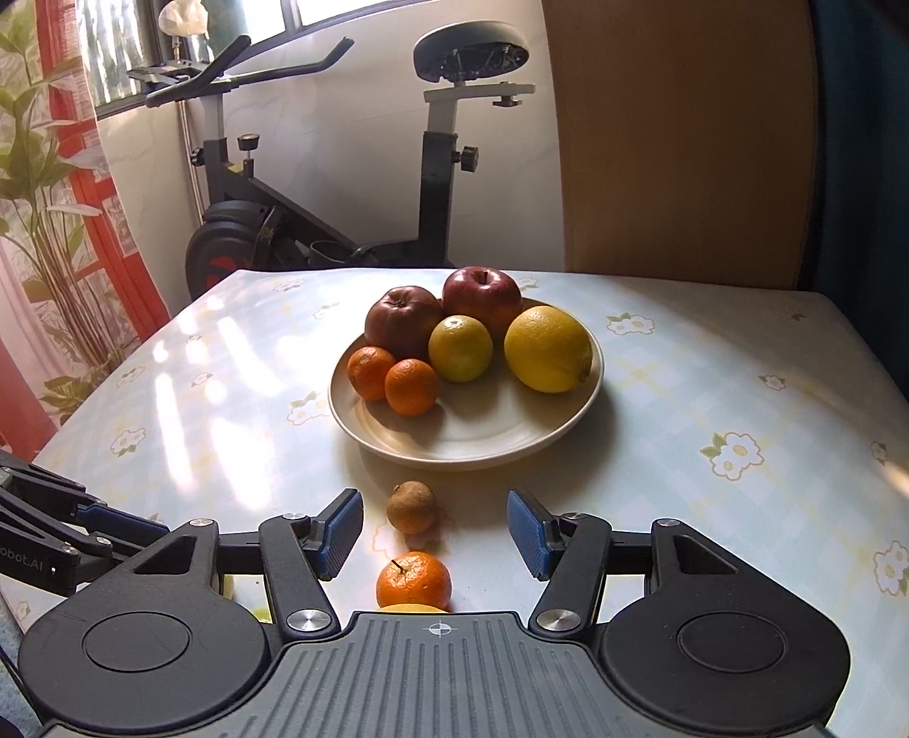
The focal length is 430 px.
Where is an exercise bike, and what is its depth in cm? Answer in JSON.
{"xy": [250, 226], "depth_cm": 92.7}
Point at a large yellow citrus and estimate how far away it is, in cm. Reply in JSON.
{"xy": [547, 347], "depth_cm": 26.4}
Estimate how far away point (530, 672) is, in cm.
4.6
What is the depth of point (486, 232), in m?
1.085
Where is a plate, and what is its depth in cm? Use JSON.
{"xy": [487, 421], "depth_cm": 28.3}
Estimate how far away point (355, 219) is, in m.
1.160
